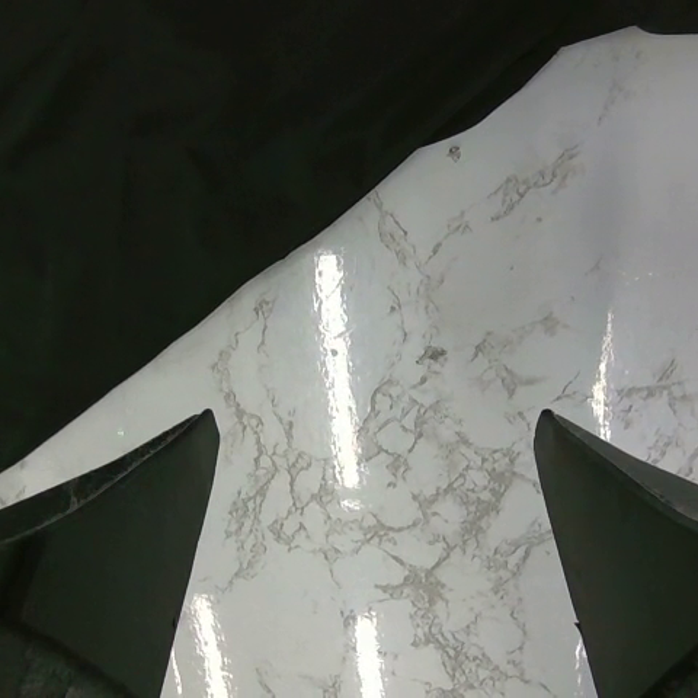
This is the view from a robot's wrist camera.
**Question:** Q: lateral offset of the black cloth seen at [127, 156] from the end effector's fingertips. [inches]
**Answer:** 4.2 to the left

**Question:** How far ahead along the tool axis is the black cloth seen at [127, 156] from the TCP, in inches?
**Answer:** 5.6

